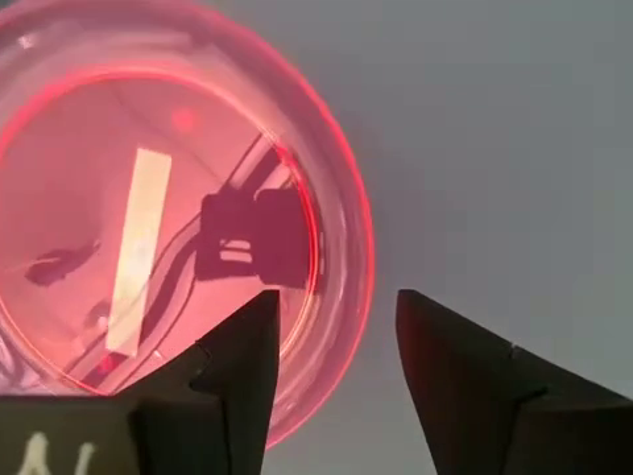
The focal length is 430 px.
The image puts the spot at pixel x=137, y=160 at a depth of 13.1 cm.
Measured point to point, the spot at pixel x=604, y=446 and the spot at pixel x=338, y=425 are 10.8 cm apart.
From where the picture was taken, the spot at pixel x=273, y=91 is about 12.6 cm away.
